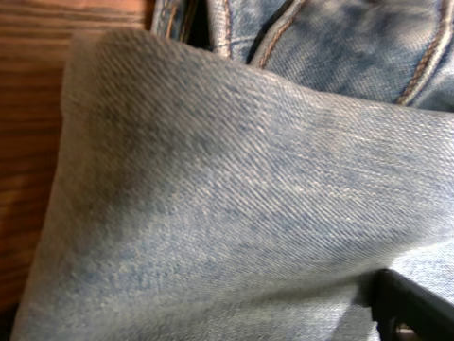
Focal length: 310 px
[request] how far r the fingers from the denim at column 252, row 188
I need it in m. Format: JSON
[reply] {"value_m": 0.036}
